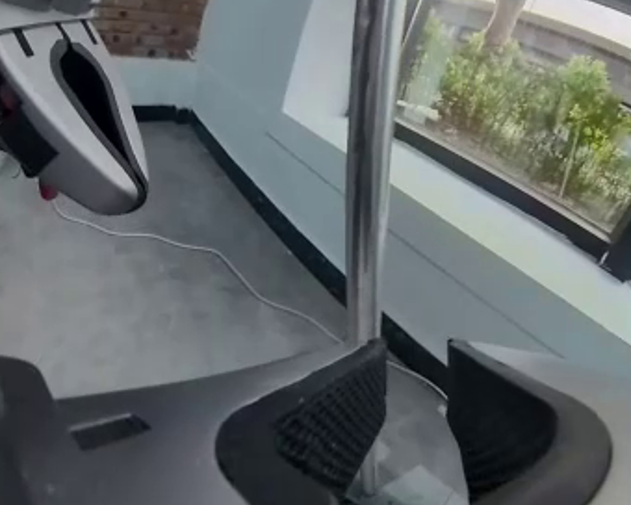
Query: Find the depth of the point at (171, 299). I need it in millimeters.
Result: 701 millimeters.
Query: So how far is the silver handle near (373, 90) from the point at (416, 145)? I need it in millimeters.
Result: 770 millimeters.
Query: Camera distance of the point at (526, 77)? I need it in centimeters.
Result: 50.2 centimeters.
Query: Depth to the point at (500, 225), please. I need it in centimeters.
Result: 47.7 centimeters.
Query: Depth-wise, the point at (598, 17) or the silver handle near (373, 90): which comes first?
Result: The silver handle near (373, 90).
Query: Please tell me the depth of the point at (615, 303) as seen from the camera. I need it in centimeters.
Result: 32.0 centimeters.
